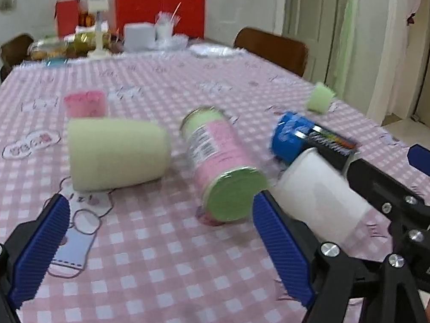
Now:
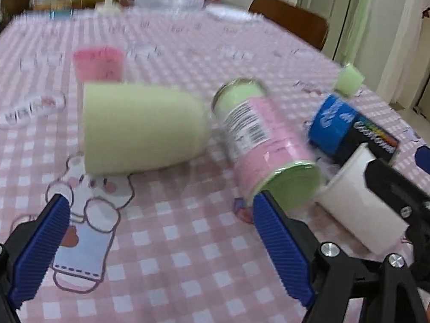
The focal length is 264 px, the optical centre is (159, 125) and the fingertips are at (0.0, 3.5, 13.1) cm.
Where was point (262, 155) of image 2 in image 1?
[210, 165]
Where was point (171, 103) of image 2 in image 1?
[142, 132]
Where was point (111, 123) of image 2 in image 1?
[89, 147]
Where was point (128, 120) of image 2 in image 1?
[102, 145]
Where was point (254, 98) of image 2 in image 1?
[211, 122]
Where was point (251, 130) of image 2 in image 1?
[204, 147]
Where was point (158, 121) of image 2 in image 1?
[127, 145]
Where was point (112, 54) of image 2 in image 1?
[96, 95]
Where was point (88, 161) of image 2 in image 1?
[75, 180]
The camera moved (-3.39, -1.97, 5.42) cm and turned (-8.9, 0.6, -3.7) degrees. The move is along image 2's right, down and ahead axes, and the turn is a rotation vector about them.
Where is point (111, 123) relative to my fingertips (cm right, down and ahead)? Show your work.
Match in image 1: (89, 147)
Lens distortion: too large to triangulate
Depth by eye ≈ 19.0 cm
Right of the camera = (x - centre x) * depth / focal length = (111 - 159) * 19.0 / 264 = -3.5 cm
Down from the camera = (y - centre y) * depth / focal length = (123 - 125) * 19.0 / 264 = -0.1 cm
Offset = (right, down, depth) - fingertips = (-3.5, -0.1, 19.0) - (0.0, 3.5, 13.1) = (-3.5, -3.6, 5.9) cm
Between the fingers? no
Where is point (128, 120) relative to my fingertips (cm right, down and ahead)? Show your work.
Match in image 1: (102, 145)
Lens distortion: small
Corrected for the turn = (102, 145) rotated by (8.9, -0.6, 3.7) degrees = (99, 100)
Disparity in x = 99 - 128 = -29 px
Pixels from centre = 99 - 159 = -60 px
Depth = (focal length * move right - pixels from centre * move ahead) / disparity = (264 * (-3.39) - (-60) * 5.42) / (-29) = (-894.96 - (-325.2)) / (-29) = -569.76 / (-29) = 19.6 cm
Right of the camera = (x - centre x) * depth / focal length = (128 - 159) * 19.6 / 264 = -2.3 cm
Down from the camera = (y - centre y) * depth / focal length = (120 - 125) * 19.6 / 264 = -0.4 cm
Offset = (right, down, depth) - fingertips = (-2.3, -0.4, 19.6) - (0.0, 3.5, 13.1) = (-2.3, -3.9, 6.5) cm
Between the fingers? no
